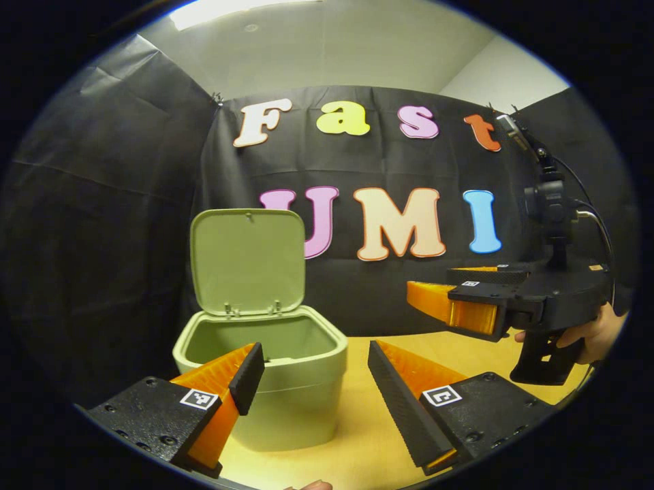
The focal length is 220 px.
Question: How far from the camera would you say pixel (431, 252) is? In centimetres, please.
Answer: ~71.0 cm

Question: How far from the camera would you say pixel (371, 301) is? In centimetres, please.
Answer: ~74.5 cm

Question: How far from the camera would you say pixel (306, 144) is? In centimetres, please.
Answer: ~77.7 cm

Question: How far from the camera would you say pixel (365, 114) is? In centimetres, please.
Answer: ~76.2 cm

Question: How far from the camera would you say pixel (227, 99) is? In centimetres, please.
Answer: ~85.1 cm

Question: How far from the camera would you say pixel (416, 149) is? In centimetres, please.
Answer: ~73.5 cm

